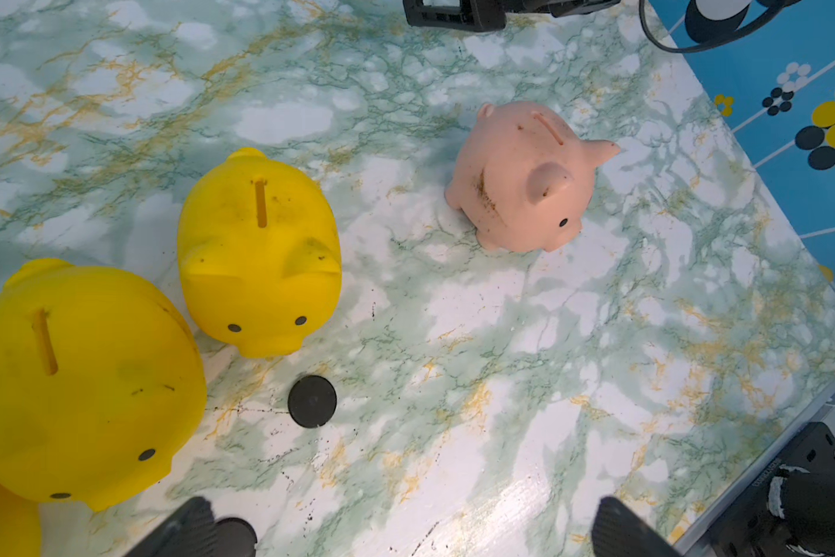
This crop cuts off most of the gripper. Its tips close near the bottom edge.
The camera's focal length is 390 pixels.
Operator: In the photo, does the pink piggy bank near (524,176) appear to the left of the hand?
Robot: Nope.
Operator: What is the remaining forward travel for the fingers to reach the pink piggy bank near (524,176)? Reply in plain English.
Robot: In the pointing direction, the distance still to close between the jaws and the pink piggy bank near (524,176) is 230 mm.
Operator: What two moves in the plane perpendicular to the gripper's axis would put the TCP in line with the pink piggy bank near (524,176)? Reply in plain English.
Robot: To line the gripper up with the pink piggy bank near (524,176) in its own frame, it should move 93 mm to the right and 32 mm up.
